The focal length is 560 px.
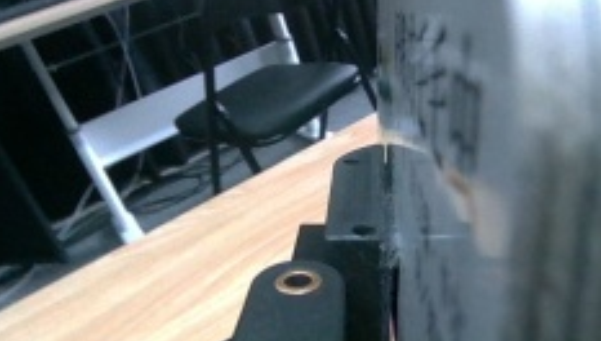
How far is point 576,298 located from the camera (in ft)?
0.138

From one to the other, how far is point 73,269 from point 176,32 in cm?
87.1

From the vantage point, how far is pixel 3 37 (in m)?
1.303

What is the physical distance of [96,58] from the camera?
191.7 centimetres

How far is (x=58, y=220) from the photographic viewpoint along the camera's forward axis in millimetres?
1955

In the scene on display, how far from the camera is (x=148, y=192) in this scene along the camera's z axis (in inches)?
83.88

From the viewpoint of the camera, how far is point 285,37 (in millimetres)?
1982

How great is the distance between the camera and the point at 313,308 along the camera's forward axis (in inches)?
2.96

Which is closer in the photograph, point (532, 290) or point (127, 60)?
point (532, 290)

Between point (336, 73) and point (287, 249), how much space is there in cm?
97.7

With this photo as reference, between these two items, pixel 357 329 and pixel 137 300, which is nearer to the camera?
pixel 357 329

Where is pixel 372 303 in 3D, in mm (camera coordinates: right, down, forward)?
(13, 23, 94)

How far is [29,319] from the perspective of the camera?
450 millimetres

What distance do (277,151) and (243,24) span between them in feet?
1.725

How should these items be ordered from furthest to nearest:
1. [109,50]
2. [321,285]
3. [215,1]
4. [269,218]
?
[109,50]
[215,1]
[269,218]
[321,285]

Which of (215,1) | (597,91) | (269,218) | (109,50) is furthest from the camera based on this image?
(109,50)

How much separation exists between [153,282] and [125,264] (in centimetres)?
5.1

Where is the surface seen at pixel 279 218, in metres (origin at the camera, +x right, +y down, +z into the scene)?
(-0.015, 0.039, 0.464)

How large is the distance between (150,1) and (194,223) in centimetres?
165.8

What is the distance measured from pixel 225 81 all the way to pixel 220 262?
5.278 ft

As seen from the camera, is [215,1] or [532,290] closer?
[532,290]

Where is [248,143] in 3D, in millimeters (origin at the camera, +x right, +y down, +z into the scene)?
(-103, -57, 1194)

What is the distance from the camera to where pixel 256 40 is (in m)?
2.193
